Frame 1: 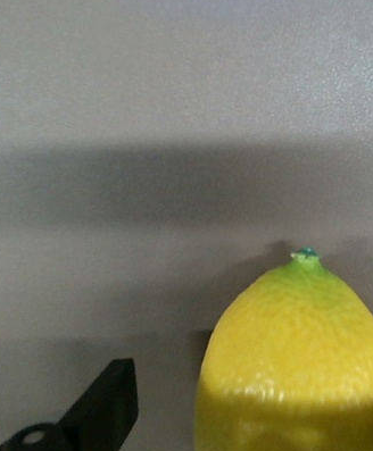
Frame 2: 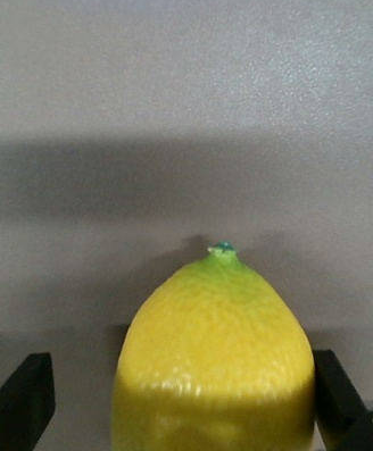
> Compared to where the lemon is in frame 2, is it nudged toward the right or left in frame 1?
right
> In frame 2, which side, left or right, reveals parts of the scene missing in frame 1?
right
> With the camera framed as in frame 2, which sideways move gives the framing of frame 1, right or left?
left
